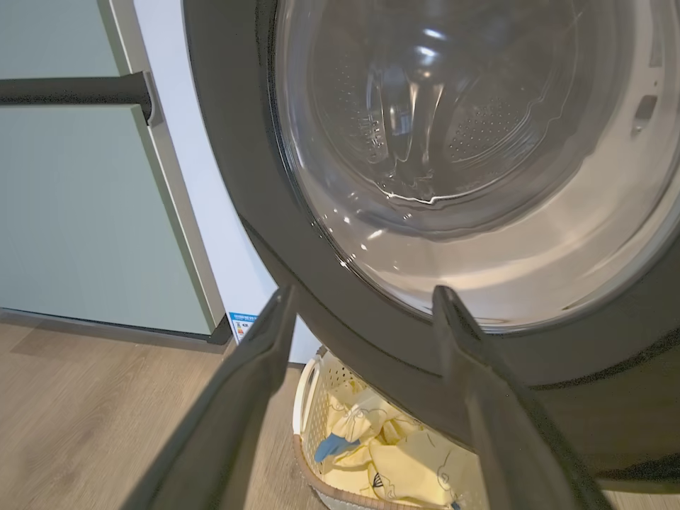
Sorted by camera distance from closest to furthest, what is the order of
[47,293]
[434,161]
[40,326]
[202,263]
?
[434,161] → [202,263] → [47,293] → [40,326]

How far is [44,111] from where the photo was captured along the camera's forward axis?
39.5 centimetres

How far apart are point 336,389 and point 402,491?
0.165 metres

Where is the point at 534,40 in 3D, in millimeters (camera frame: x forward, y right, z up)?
(285, 171, 189)

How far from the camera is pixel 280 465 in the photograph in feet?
1.698

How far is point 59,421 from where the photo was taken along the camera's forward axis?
1.999ft

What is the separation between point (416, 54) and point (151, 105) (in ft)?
0.941

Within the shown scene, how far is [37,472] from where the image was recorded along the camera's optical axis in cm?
54.1

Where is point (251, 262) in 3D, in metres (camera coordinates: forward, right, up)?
(0.491, -0.122, -0.011)

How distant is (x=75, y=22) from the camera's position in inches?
12.92

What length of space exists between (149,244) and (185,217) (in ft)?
0.252

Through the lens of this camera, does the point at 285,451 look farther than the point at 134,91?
Yes

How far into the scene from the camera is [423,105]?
1.115ft

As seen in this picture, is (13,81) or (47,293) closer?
(13,81)

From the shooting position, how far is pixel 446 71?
12.53 inches

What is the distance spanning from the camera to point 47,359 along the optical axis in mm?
717

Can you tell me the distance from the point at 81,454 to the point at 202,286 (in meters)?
0.333
